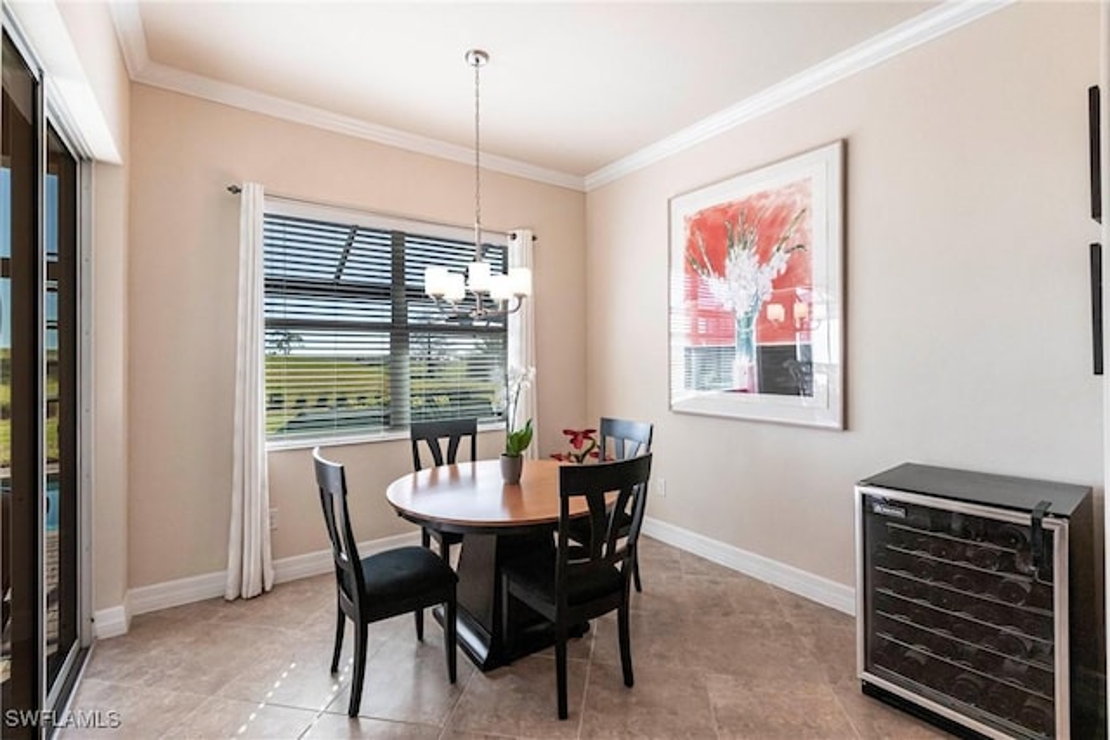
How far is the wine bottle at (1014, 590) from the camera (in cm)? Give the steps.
Endpoints: (997, 592), (1035, 597)
Actual size ~ 12.6 cm
Apparent size = sqrt((1035 - 997)**2 + (597 - 592)**2) = 38 px
Focal length ~ 530 px
Depth = focal length * actual size / apparent size = 530 * 12.6 / 38 = 175.7 cm
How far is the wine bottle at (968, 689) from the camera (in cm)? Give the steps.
Endpoints: (946, 680), (985, 689)
Actual size ~ 13.9 cm
Apparent size = sqrt((985 - 946)**2 + (689 - 680)**2) = 40 px
Depth = focal length * actual size / apparent size = 530 * 13.9 / 40 = 184.2 cm
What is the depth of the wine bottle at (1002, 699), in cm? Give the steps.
Endpoints: (978, 702), (1026, 702)
Actual size ~ 15.8 cm
Apparent size = 1026 - 978 = 48 px
Depth = focal length * actual size / apparent size = 530 * 15.8 / 48 = 174.5 cm
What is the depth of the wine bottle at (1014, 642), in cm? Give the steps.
Endpoints: (996, 635), (1037, 646)
Actual size ~ 13.9 cm
Apparent size = sqrt((1037 - 996)**2 + (646 - 635)**2) = 42 px
Depth = focal length * actual size / apparent size = 530 * 13.9 / 42 = 175.4 cm
